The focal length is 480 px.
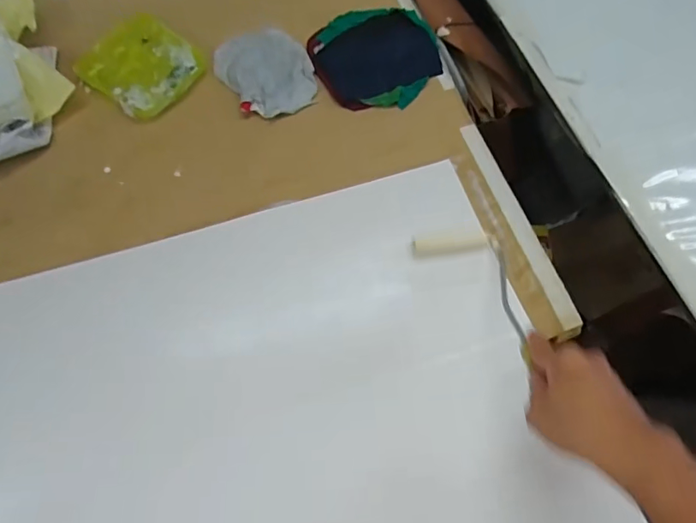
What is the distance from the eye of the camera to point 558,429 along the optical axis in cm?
37.5

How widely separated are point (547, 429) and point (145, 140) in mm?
580

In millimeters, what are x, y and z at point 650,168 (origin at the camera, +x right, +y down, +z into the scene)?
(468, -143, 727)

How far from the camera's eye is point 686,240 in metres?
0.57

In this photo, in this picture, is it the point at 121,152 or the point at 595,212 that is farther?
the point at 595,212

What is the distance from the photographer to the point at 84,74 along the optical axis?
0.66 meters

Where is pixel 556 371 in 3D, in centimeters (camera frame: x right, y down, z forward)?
(17.4, 9.2, 39.5)

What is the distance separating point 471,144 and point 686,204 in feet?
0.91

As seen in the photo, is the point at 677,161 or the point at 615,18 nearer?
the point at 677,161

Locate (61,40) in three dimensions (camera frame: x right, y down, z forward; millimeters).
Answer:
(-409, -315, 695)

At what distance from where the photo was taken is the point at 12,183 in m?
0.61

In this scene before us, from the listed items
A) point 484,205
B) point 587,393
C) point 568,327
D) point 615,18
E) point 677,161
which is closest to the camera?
point 587,393

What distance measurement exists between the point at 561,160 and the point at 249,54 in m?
0.62

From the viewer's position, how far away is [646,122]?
755mm

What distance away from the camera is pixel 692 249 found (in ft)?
1.87

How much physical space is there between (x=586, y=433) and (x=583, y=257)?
78.2 centimetres

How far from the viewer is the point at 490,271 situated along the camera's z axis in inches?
23.04

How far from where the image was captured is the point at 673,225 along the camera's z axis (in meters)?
0.58

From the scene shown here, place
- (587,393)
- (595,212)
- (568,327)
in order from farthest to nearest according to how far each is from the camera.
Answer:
(595,212) > (568,327) > (587,393)

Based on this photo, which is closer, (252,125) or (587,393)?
(587,393)

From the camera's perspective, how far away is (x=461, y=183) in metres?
0.64

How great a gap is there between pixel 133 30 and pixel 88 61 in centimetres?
8.2

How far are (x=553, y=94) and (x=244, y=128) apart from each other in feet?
1.40
